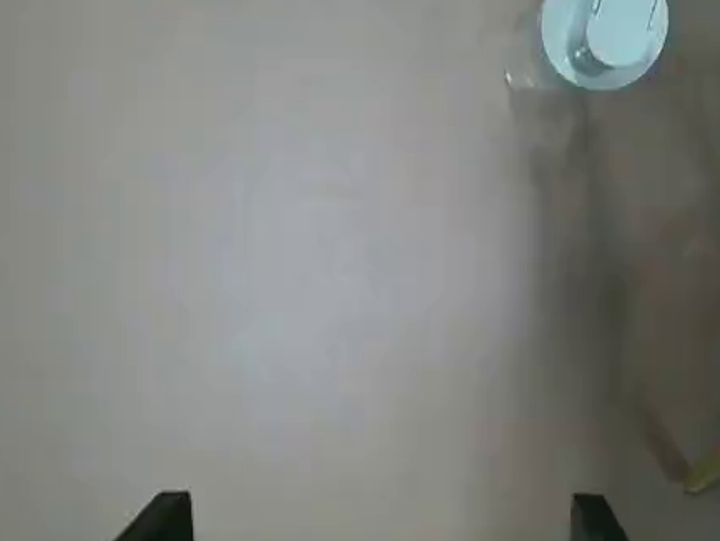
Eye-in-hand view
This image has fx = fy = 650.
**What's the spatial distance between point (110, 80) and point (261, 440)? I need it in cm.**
Somewhere around 34 cm.

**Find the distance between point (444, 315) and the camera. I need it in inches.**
Estimated at 23 in.

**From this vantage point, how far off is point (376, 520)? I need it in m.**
That's 0.63 m.

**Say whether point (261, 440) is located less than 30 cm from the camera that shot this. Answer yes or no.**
No.

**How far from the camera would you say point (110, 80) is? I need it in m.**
Maybe 0.56 m.

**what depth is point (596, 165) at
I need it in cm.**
Roughly 53 cm from the viewpoint.

